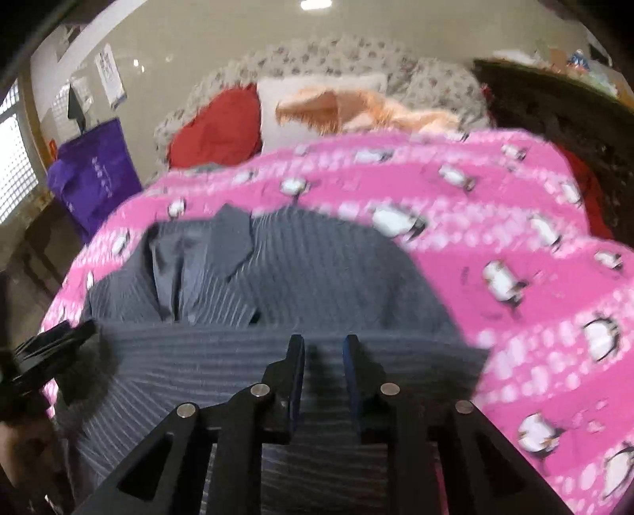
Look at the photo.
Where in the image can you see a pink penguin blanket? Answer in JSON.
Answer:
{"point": [495, 222]}
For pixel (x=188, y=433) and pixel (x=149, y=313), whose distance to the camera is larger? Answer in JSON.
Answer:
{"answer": "pixel (x=149, y=313)"}
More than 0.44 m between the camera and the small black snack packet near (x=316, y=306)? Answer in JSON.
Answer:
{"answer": null}
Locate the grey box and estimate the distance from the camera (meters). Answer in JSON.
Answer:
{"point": null, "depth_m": null}
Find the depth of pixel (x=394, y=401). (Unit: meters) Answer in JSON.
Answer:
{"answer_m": 0.069}
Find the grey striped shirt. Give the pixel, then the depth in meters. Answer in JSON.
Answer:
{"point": [277, 277], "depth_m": 0.169}
